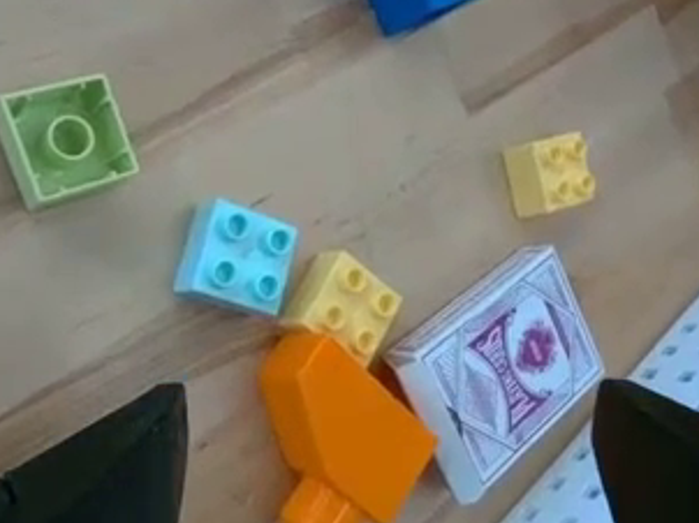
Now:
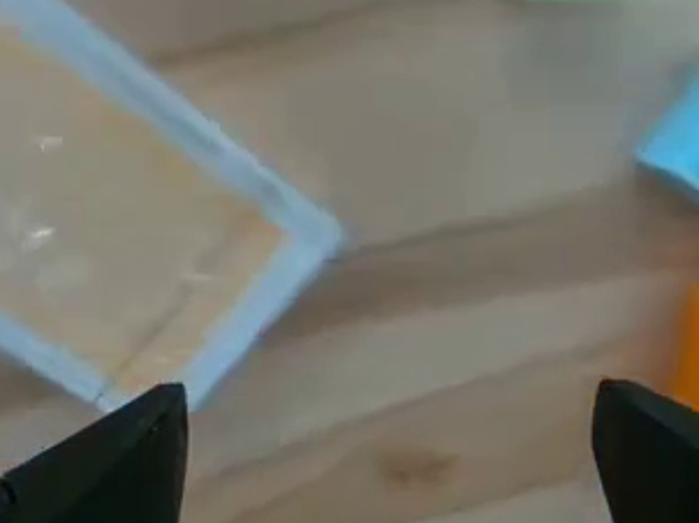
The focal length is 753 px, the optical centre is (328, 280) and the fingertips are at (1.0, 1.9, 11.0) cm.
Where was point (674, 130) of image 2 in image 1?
[187, 264]
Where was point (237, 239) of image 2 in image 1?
out of view
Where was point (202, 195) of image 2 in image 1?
out of view
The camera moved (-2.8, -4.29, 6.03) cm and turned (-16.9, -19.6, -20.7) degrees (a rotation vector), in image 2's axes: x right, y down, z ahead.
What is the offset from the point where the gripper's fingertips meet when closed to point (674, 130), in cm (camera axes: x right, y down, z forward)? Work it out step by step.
In image 1: (187, 264)
Lens distortion: small
Without the rotation = (187, 264) rotated by (16.9, 19.6, 20.7) degrees = (501, 32)
Disparity in x = 501 - 674 = -173 px
Pixels from centre = 501 - 328 = 173 px
Depth = (focal length * move right - pixels from centre * move ahead) / disparity = (753 * (-2.8) - 173 * 6.03) / (-173) = (-2108.4 - 1043.19) / (-173) = -3151.59 / (-173) = 18.2 cm
Right of the camera = (x - centre x) * depth / focal length = (674 - 328) * 18.2 / 753 = 8.4 cm
Down from the camera = (y - centre y) * depth / focal length = (130 - 280) * 18.2 / 753 = -3.6 cm
From the fingertips = (right, down, depth) - fingertips = (8.4, -3.6, 18.2) - (1.0, 1.9, 11.0) = (7.4, -5.5, 7.2) cm
Between the fingers? no
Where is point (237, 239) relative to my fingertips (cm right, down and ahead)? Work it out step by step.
In image 1: out of view, so can't triangulate
Estimated depth ~ 16.6 cm
Right of the camera = (x - centre x) * depth / focal length = (237 - 328) * 16.6 / 753 = -2.0 cm
Down from the camera = (y - centre y) * depth / focal length = (239 - 280) * 16.6 / 753 = -0.9 cm
From the fingertips = (right, down, depth) - fingertips = (-2.0, -0.9, 16.6) - (1.0, 1.9, 11.0) = (-3.0, -2.8, 5.6) cm
Between the fingers? no
